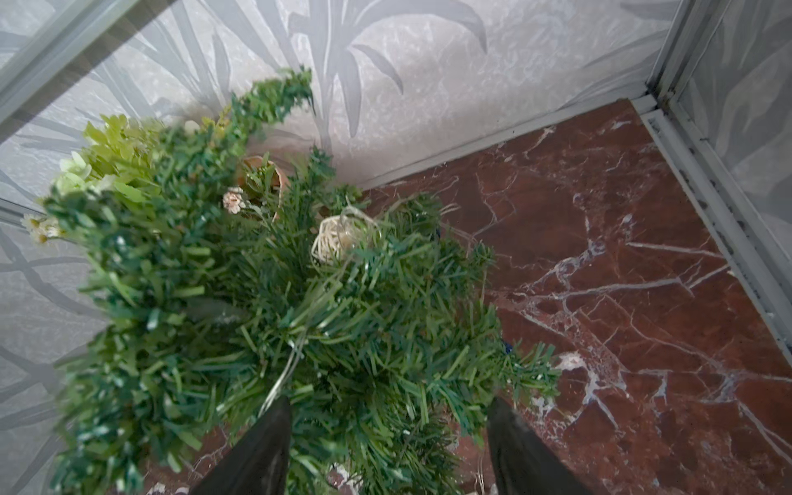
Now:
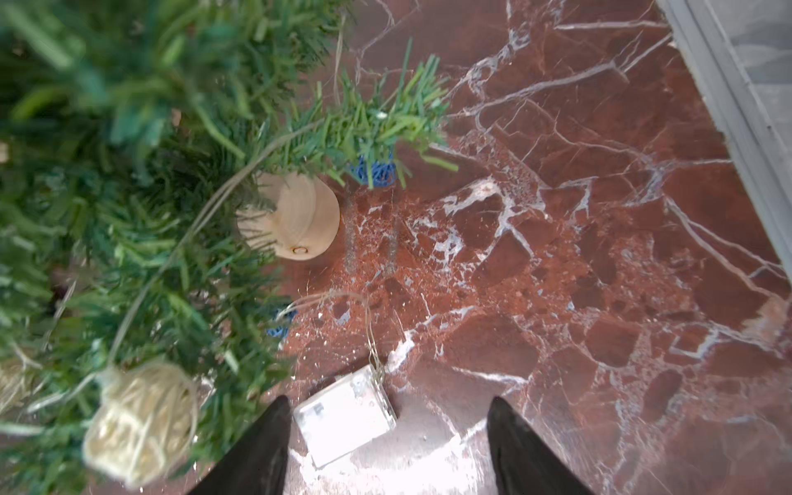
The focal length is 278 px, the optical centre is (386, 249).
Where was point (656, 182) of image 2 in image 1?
[728, 387]
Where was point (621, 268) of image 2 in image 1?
[702, 458]
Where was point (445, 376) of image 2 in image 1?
out of view
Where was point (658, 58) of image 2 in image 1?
[719, 282]
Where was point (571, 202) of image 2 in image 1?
[650, 388]
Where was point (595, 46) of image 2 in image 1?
[661, 263]
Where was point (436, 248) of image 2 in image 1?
[531, 402]
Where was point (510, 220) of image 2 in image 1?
[595, 392]
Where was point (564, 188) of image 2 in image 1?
[642, 374]
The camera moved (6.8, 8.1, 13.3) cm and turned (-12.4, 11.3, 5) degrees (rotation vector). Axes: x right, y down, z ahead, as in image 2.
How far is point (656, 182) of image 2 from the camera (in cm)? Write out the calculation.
In image 1: (728, 387)
Lens distortion: small, but non-square pixels can throw off triangulation
Estimated depth ~ 22.1 cm
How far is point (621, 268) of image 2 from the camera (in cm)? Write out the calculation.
In image 1: (702, 458)
Lens distortion: small, but non-square pixels can throw off triangulation
Estimated depth ~ 21.8 cm
